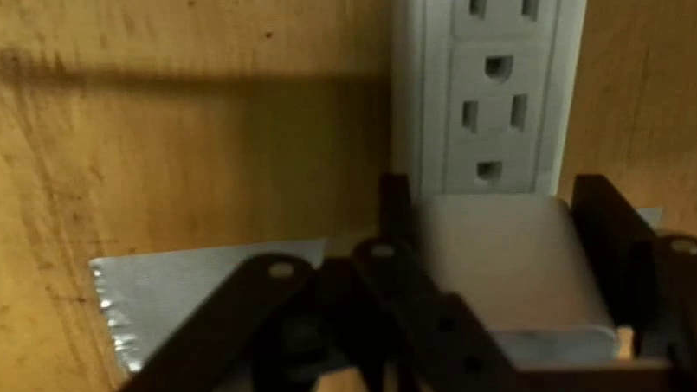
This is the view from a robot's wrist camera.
Does the spot at <192, 143> lie beyond 20 inches of the camera?
Answer: no
From the camera, how far is the spot at <74, 138> (inches)? A rough figure will do.
Answer: Around 7 inches.
The spot at <279, 305> is how far from the camera (inches)? A rough figure will do.
Answer: Roughly 4 inches from the viewpoint.
Guess how far the spot at <435, 88> is from the lens. Answer in inches. A rough figure will do.
Answer: The camera is 6 inches from the spot at <435, 88>.
Tell me the distance between the camera and the spot at <381, 53>. Answer in inches. A rough figure will do.
Answer: I'd say 7 inches.
From where this photo was taken, how far away is the spot at <93, 366> (inches)? A rough figure will do.
Answer: Roughly 9 inches.
In this picture, how far from the camera is the spot at <534, 328> (inches)? A rough figure will do.
Answer: 6 inches.
